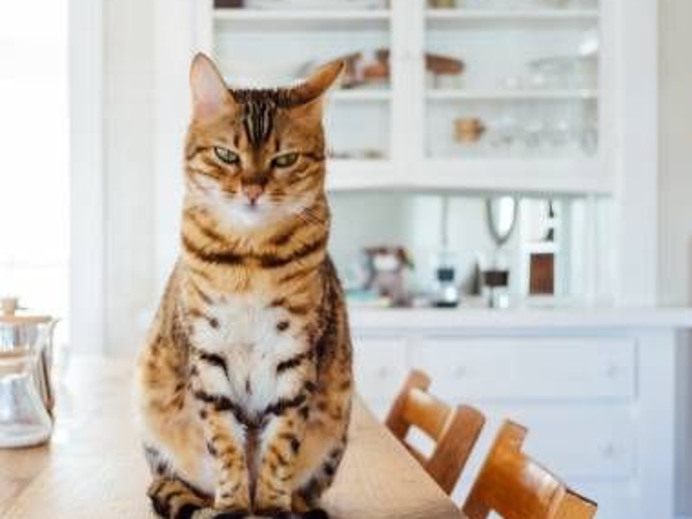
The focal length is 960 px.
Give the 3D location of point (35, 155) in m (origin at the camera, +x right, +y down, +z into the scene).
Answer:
(-2.09, -0.70, 6.29)

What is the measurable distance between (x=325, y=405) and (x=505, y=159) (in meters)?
2.40

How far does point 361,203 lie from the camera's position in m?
3.34

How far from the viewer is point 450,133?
319 centimetres

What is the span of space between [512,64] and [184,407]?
2649 mm

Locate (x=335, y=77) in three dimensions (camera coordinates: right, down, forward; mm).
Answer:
(-10, -159, 840)

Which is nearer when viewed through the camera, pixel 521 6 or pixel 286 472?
pixel 286 472

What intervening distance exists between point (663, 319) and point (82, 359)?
5.66 feet

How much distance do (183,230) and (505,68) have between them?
102 inches

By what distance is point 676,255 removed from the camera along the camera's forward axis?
3255 mm

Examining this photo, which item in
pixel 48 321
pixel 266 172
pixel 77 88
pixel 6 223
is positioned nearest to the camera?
pixel 266 172

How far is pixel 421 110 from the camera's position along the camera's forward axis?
313cm

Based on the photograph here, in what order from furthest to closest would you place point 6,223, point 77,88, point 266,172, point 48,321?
point 6,223
point 77,88
point 48,321
point 266,172

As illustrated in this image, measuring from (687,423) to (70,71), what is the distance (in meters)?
2.32

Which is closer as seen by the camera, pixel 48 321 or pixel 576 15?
pixel 48 321

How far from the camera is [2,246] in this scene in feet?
20.4

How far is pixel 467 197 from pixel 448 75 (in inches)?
16.5

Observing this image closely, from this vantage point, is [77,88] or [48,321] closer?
[48,321]

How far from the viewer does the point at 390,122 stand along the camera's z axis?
3141 millimetres

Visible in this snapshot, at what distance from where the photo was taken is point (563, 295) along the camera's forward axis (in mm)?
3324

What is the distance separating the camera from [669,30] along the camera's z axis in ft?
10.6

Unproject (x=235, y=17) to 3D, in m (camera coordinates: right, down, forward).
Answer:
(-0.36, -0.78, 3.09)

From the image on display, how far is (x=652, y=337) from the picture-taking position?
118 inches
